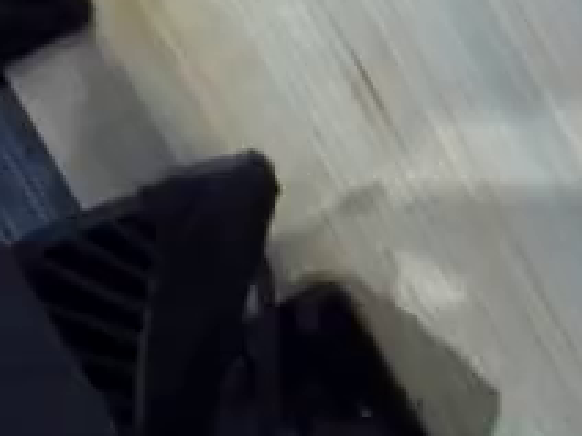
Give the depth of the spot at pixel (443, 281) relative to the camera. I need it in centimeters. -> It's 37.0 centimeters away.
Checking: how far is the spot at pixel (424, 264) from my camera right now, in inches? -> Around 14.6 inches.
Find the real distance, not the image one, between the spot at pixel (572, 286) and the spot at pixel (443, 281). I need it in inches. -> Close to 1.9 inches.
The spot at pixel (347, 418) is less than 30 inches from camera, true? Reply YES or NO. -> YES
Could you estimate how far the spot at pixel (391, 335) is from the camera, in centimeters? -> Its depth is about 37.6 centimeters.
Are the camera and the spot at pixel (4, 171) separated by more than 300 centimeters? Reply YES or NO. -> NO
